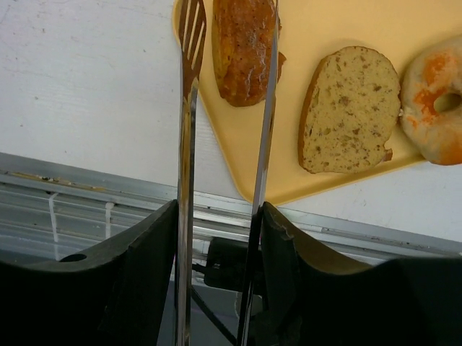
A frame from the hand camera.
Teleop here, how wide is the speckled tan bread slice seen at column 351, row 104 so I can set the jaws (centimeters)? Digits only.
8.1
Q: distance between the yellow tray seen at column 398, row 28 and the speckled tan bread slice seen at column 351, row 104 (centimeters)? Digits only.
7.6
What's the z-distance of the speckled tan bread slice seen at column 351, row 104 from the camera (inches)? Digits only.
9.7
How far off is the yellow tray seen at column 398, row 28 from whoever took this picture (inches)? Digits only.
9.5
